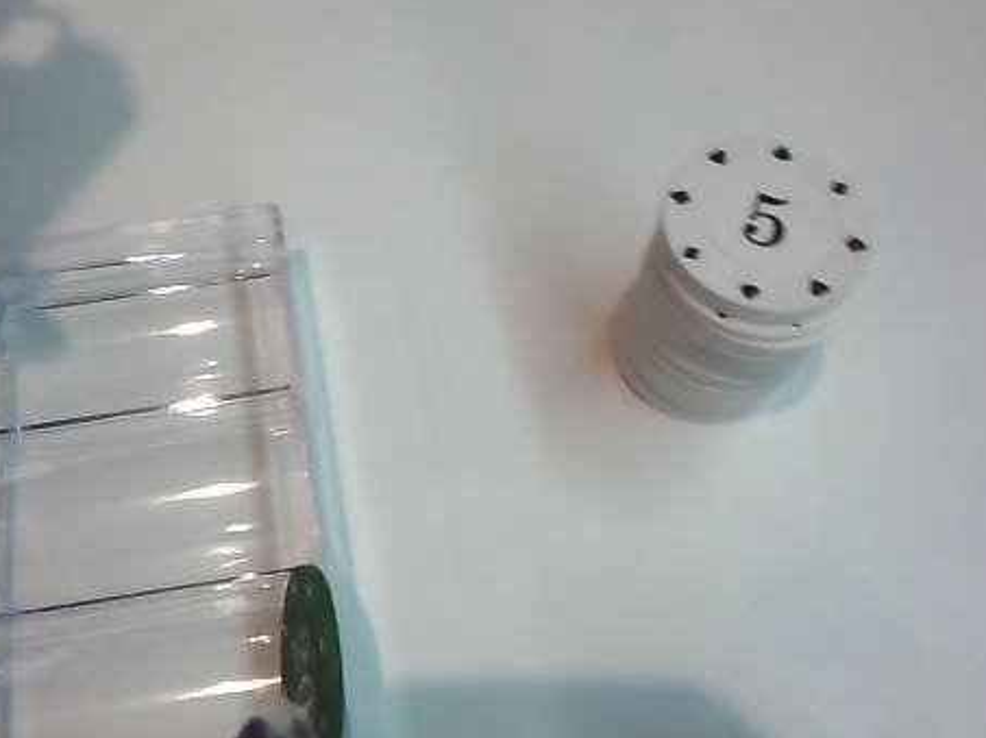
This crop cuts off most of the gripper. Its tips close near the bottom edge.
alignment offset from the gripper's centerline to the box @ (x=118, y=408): Left 5.3 cm, then down 5.4 cm
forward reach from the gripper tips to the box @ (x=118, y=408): 12.6 cm
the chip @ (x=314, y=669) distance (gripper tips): 8.3 cm
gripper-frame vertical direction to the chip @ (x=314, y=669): Down
